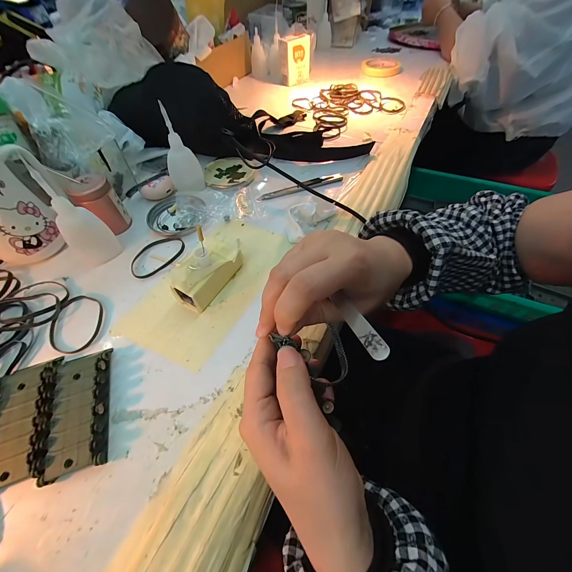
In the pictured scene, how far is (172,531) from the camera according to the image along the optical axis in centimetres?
16.8

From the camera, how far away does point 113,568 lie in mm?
163

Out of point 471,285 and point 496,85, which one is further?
point 496,85

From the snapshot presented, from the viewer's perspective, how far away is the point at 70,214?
27.0 centimetres

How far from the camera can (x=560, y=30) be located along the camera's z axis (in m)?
0.618

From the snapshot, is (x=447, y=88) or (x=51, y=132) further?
(x=447, y=88)

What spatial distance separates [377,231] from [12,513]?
0.366 m

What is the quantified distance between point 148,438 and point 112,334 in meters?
0.112

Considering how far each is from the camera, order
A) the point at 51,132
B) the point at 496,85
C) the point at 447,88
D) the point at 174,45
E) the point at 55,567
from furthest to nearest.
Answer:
the point at 496,85 → the point at 447,88 → the point at 174,45 → the point at 51,132 → the point at 55,567

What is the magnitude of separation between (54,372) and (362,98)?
702mm

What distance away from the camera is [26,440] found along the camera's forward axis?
7.65 inches

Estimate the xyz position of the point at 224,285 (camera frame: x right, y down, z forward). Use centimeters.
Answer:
(-6.9, -0.1, 28.9)

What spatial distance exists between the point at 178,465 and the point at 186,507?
27 millimetres

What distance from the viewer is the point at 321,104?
558 mm

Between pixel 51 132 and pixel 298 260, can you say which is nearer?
pixel 298 260

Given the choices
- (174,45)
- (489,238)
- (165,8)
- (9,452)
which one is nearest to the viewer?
(9,452)

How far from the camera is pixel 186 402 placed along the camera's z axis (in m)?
0.221

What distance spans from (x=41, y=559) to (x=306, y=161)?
0.507 meters

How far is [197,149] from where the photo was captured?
0.445 meters

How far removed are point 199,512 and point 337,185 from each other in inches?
16.09

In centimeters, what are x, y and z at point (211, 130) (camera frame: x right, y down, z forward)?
(-11.6, -24.2, 39.7)

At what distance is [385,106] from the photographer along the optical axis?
1.825 feet

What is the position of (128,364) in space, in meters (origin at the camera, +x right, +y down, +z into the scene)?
(-0.149, 0.074, 0.241)
